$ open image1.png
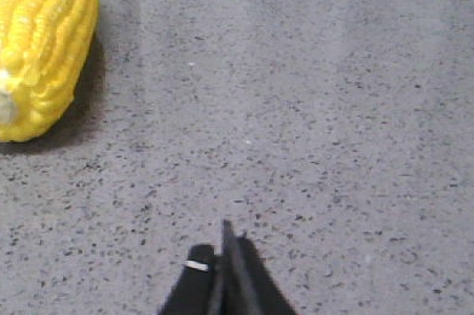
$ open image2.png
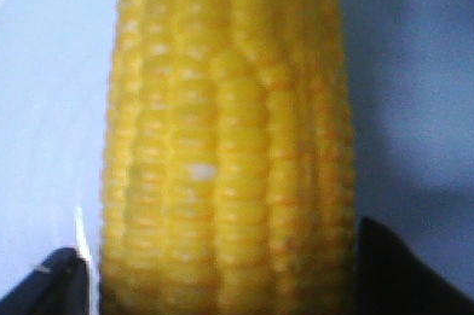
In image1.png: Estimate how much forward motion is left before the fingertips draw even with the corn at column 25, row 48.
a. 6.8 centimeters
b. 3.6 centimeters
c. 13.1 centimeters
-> c. 13.1 centimeters
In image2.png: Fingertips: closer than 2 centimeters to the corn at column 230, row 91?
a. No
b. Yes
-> a. No
